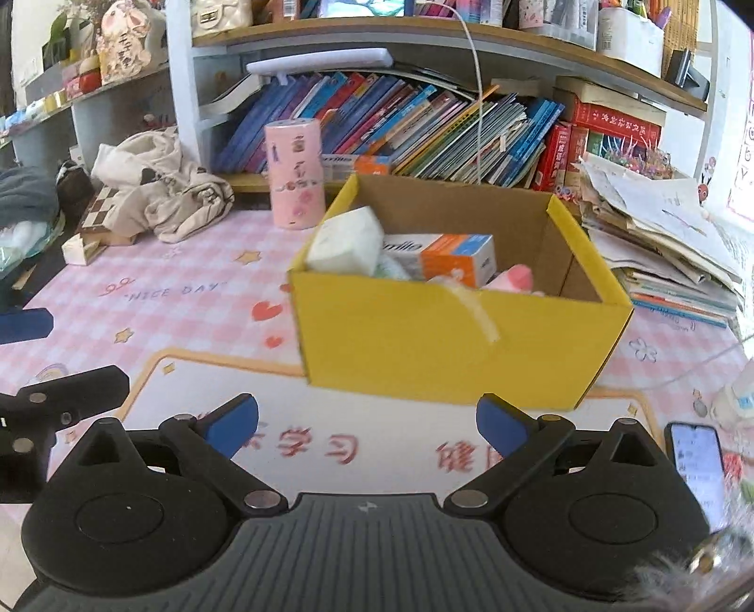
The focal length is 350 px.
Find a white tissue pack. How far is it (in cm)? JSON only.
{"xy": [347, 242], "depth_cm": 23.1}
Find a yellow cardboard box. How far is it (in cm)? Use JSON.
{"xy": [424, 343], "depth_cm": 24.0}
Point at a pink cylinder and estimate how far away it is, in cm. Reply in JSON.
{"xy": [295, 174], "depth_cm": 46.7}
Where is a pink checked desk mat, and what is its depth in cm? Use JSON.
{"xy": [142, 306], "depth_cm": 38.2}
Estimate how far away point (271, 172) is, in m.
0.477
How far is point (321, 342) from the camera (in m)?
0.258
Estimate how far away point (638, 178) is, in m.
0.452
